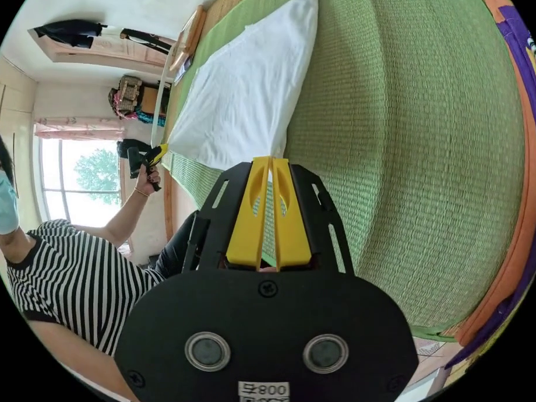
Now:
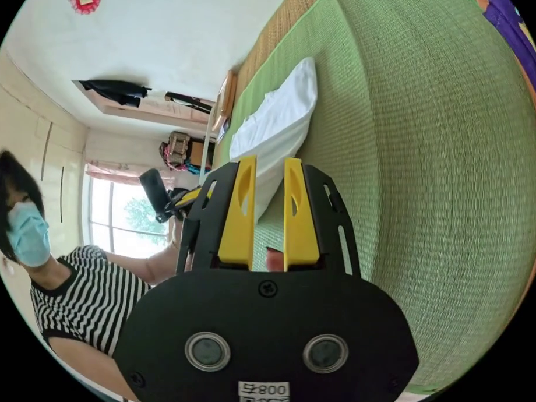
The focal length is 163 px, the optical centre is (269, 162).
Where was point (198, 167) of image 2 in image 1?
[150, 115]
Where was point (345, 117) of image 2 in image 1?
[348, 54]
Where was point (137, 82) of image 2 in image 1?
[93, 19]
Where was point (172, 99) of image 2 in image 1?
[127, 36]
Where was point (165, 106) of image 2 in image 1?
[119, 46]
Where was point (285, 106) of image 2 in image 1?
[273, 38]
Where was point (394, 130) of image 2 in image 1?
[401, 74]
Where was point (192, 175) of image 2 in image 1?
[143, 124]
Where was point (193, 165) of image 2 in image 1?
[144, 113]
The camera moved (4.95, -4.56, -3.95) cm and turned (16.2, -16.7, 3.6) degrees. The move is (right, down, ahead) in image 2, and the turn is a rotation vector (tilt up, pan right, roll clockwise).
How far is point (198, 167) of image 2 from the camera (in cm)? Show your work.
In image 1: (150, 115)
Lens distortion: too large to triangulate
Estimated depth ≈ 265.0 cm
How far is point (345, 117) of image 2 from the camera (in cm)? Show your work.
In image 1: (348, 54)
Lens distortion: too large to triangulate
Estimated depth ≈ 23.5 cm
